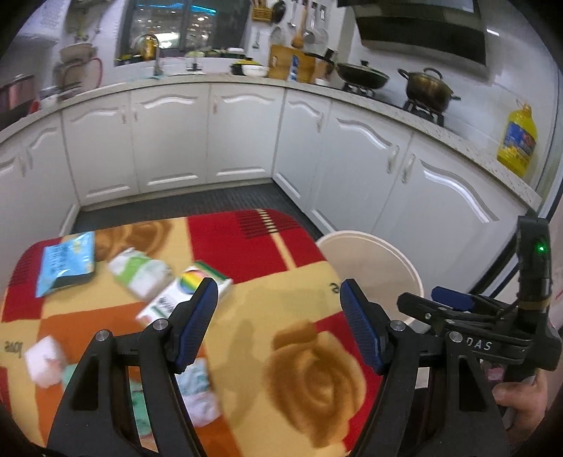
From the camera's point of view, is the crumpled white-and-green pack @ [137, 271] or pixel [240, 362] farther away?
The crumpled white-and-green pack @ [137, 271] is farther.
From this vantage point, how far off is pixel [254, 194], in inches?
Looks like 56.2 in.
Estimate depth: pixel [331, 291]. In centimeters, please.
Around 27.2 cm.
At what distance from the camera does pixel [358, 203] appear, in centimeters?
Around 85.6 cm.
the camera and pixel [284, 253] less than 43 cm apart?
Yes
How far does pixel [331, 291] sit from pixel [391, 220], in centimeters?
About 56.9 cm, straight-line.
